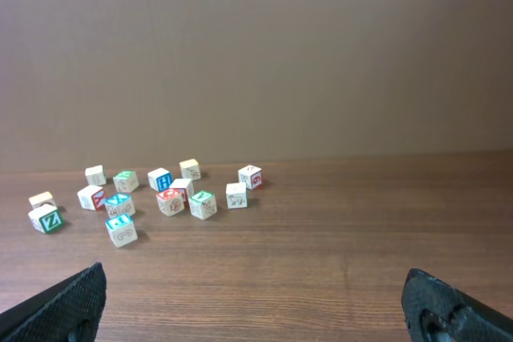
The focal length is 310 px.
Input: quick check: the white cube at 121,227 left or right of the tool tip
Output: Left, judging by the image.
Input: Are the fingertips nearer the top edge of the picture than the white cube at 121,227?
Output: No.
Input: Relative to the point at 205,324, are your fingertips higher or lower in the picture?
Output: The fingertips are higher in the picture.
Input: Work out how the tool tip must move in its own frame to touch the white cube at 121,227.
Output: It's 18.0 centimetres to the left, 16.9 centimetres down and 26.8 centimetres forward in the gripper's frame.
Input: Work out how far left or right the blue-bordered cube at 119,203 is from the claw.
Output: Best guess: 20.7 centimetres to the left.
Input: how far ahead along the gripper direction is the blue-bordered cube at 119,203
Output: Estimated 32.8 centimetres.
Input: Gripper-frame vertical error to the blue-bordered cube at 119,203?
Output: It's 16.7 centimetres down.
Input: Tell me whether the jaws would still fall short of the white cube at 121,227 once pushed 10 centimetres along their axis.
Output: yes
